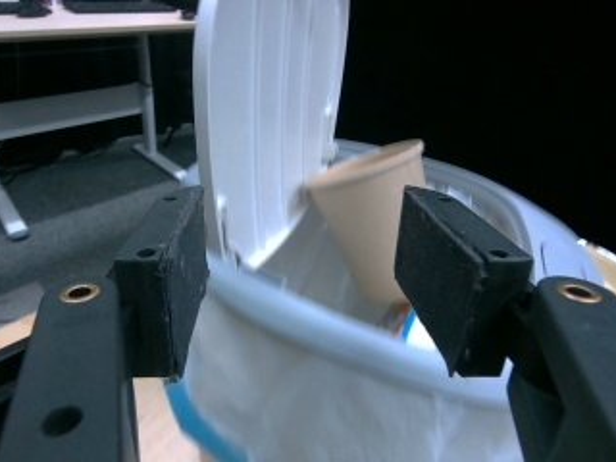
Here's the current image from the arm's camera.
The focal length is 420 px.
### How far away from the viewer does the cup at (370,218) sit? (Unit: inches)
9.2 inches.

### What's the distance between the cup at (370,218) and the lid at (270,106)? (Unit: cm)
8.1 centimetres.

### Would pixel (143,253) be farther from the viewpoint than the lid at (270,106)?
Nope.

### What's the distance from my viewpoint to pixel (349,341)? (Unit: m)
0.155 metres.

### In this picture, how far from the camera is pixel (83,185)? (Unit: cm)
188.3 centimetres.

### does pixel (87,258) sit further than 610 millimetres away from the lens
Yep.

